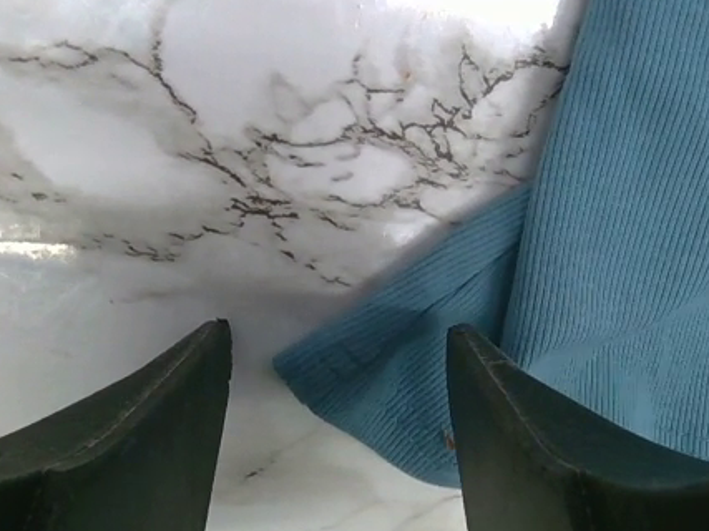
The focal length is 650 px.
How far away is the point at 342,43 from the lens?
138mm

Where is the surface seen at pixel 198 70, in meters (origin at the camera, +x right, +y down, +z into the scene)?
(-0.032, -0.040, 0.133)

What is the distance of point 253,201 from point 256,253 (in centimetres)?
1.2

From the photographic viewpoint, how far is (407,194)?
5.99 inches

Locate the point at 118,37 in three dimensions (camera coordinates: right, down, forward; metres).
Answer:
(-0.047, -0.045, 0.128)

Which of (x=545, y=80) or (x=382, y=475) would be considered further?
(x=382, y=475)

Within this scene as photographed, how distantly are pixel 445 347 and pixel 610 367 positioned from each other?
5.2cm

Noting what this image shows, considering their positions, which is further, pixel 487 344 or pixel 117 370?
pixel 117 370

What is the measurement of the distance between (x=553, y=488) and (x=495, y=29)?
108 millimetres

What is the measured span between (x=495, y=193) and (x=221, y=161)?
6.5 cm

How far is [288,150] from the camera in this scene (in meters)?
0.143

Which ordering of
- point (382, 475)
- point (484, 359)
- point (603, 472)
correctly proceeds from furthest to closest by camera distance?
point (382, 475)
point (484, 359)
point (603, 472)

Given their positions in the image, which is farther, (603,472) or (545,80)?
(545,80)

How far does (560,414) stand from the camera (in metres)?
0.093

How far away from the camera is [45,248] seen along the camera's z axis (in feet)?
0.453

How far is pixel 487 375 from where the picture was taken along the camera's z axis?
0.364 feet

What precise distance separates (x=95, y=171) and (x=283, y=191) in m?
0.039

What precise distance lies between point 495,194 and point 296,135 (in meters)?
0.051

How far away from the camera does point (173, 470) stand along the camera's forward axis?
10.7 cm

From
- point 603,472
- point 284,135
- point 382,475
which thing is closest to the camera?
point 603,472

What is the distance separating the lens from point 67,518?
7.0 centimetres

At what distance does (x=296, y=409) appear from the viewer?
0.164 meters

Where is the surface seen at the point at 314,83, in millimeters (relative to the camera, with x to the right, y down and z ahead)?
(-9, -39, 139)
